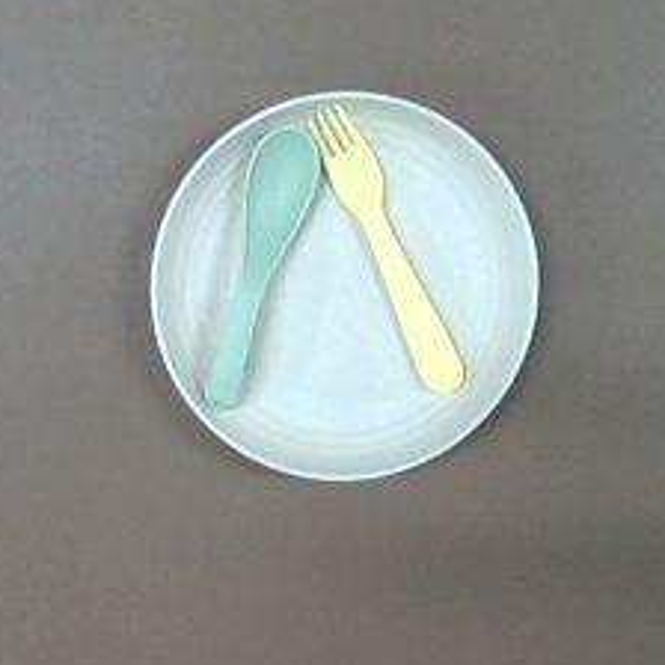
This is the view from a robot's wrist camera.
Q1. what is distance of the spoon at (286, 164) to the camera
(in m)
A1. The spoon at (286, 164) sits about 0.585 m away.

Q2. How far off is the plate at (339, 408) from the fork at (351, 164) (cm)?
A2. They're about 12.7 cm apart.

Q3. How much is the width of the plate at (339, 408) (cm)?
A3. 20.1 cm, roughly.

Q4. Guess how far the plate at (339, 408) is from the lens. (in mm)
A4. It's 621 mm away.

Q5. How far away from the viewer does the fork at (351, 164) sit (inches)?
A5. Somewhere near 23.3 in.

